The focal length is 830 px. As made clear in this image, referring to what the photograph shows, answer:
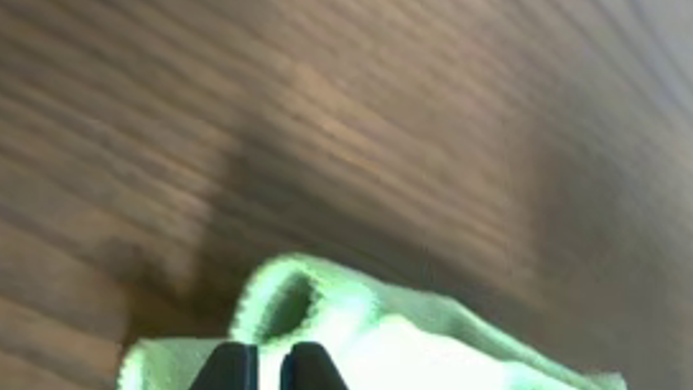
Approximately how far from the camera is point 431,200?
245 mm

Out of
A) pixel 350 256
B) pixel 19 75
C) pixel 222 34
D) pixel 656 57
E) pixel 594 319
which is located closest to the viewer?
pixel 19 75

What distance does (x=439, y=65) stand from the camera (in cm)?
24.4

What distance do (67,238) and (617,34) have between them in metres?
0.23

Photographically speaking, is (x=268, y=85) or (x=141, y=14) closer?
(x=141, y=14)

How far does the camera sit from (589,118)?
0.30 metres

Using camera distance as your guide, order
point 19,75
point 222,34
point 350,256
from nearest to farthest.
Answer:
point 19,75, point 222,34, point 350,256

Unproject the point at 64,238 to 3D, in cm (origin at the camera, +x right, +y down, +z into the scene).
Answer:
(-5.7, 0.9, 16.6)

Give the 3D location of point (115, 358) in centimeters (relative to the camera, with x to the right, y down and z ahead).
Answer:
(-4.9, 3.4, 17.6)

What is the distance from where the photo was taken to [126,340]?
177 millimetres

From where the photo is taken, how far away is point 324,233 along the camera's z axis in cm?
21.6

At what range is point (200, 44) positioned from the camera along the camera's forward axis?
0.18 meters

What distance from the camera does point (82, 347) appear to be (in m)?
0.17

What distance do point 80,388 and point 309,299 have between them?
0.170 ft

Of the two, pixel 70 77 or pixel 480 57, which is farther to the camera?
pixel 480 57

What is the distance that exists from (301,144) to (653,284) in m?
0.19

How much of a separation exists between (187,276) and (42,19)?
65mm

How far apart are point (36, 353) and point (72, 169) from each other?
37mm

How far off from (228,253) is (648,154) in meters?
0.20

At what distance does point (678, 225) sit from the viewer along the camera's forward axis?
355 mm

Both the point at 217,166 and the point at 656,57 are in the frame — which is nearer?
the point at 217,166

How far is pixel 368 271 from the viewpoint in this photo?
0.747ft

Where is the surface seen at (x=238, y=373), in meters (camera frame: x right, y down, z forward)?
(-0.011, 0.018, 0.086)
